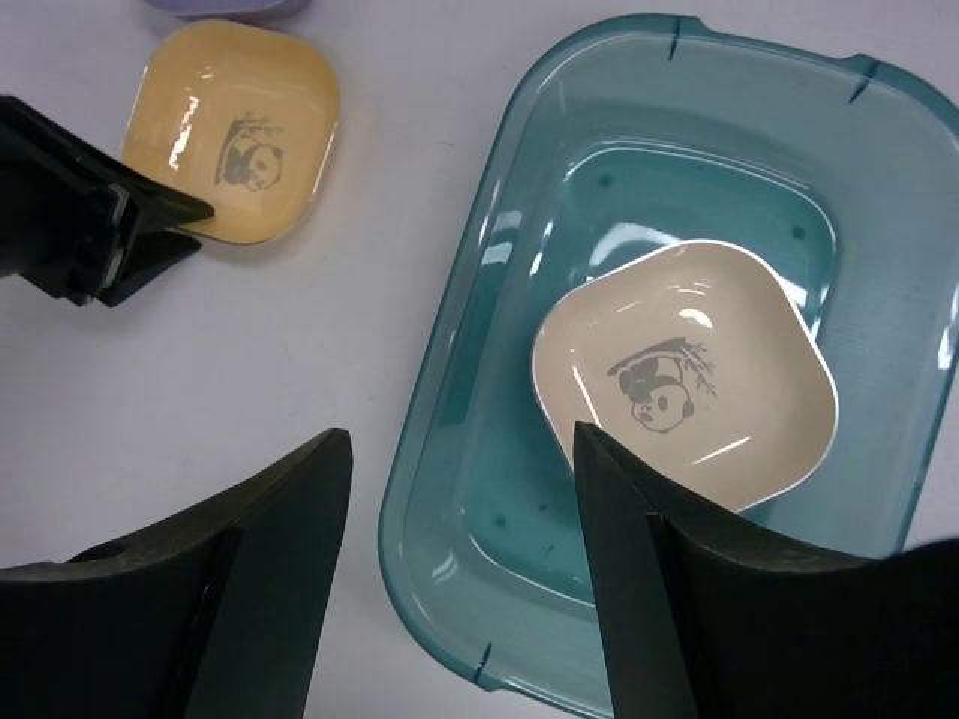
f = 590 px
[INFO] the cream plate seen at (684, 352) breadth: 14.7 cm
[INFO] depth at the cream plate seen at (684, 352): 34.3 cm
